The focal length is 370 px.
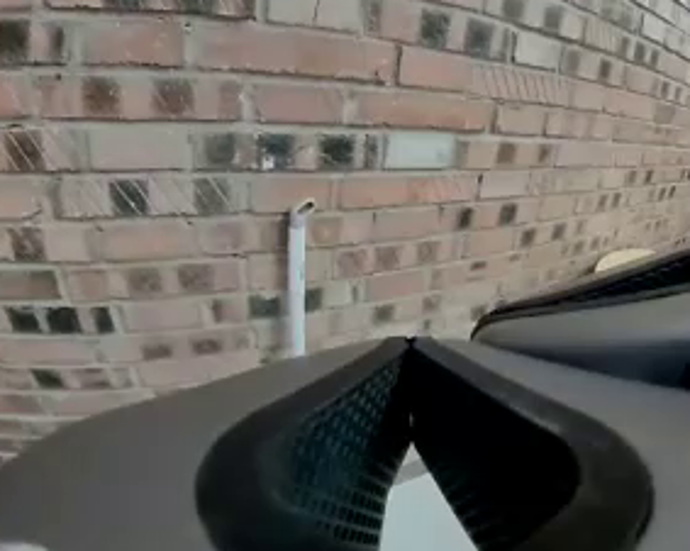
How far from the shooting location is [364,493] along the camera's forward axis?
0.10 metres

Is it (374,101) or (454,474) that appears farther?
(374,101)

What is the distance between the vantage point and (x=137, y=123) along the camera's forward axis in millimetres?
374

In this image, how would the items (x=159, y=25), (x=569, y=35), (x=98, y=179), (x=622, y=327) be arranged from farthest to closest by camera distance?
(x=569, y=35)
(x=98, y=179)
(x=159, y=25)
(x=622, y=327)

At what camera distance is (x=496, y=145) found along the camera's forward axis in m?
0.54

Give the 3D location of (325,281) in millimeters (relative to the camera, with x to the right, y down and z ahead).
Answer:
(-30, 10, 580)

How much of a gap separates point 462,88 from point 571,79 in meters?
0.25

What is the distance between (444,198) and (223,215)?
0.33 m

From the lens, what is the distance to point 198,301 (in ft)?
1.74

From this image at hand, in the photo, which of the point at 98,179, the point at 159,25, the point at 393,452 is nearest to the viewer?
the point at 393,452

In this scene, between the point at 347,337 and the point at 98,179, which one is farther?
the point at 347,337

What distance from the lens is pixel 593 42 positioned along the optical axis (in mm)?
476

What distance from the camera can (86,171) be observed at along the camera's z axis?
1.269 feet

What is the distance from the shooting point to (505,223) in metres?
0.64

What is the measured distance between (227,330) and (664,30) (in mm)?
1081

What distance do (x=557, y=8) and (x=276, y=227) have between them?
56.4 cm

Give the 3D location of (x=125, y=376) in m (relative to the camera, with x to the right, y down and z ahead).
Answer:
(-0.338, 0.168, 0.565)

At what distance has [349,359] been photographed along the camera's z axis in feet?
0.34

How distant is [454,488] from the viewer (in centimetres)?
10.1

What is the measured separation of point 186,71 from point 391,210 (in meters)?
0.34

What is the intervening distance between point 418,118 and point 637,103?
592mm

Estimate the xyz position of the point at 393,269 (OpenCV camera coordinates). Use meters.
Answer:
(0.080, -0.009, 0.613)

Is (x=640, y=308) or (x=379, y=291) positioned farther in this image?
(x=379, y=291)
